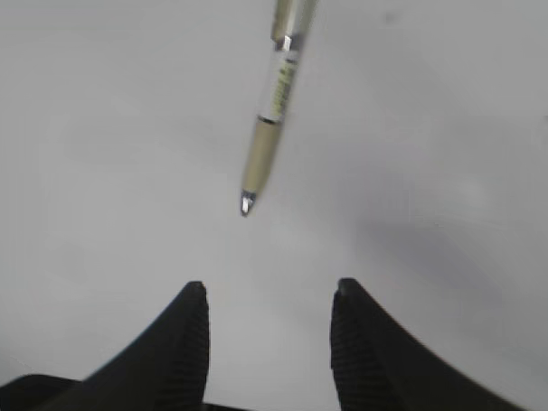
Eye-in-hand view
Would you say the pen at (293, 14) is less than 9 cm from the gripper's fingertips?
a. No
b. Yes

a

